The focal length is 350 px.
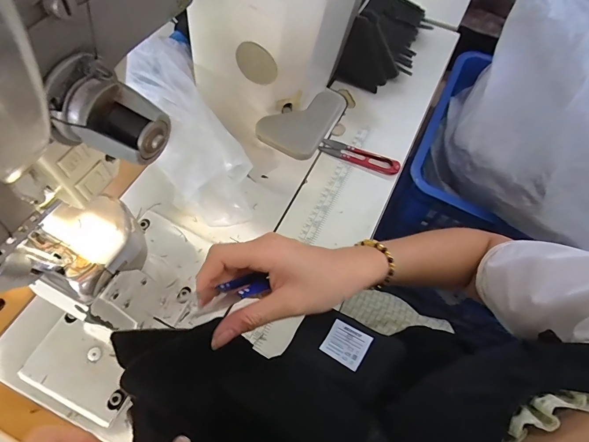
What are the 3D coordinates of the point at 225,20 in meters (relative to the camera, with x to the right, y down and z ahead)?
(-0.065, -0.190, 0.329)

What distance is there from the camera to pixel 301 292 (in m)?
0.25

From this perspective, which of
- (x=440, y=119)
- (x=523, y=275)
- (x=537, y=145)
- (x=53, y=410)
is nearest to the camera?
(x=523, y=275)

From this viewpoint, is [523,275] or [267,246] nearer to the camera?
[267,246]

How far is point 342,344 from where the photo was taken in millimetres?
272

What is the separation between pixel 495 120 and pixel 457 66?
0.965 feet

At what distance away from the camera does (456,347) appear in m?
0.52

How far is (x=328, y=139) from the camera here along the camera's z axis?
19.49 inches

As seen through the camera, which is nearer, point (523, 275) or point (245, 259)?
point (245, 259)

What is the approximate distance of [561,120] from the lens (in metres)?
0.42

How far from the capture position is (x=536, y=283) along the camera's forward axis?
10.82 inches

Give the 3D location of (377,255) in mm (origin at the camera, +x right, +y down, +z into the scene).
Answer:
(73, 30, 302)

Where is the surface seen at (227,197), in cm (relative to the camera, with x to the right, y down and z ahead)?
(-8.1, -2.8, 41.6)

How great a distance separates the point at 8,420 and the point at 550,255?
0.50 m

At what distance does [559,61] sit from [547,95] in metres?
0.04

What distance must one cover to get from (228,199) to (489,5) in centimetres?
89.7

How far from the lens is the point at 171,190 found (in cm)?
42.6

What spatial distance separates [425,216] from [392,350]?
0.26m

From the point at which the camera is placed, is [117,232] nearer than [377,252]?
Yes

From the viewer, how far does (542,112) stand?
0.43 meters

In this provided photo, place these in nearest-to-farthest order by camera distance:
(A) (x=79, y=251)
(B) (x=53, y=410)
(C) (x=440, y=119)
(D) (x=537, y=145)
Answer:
(A) (x=79, y=251)
(B) (x=53, y=410)
(D) (x=537, y=145)
(C) (x=440, y=119)

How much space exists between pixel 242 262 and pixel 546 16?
1.670 ft

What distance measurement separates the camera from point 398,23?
0.54 meters
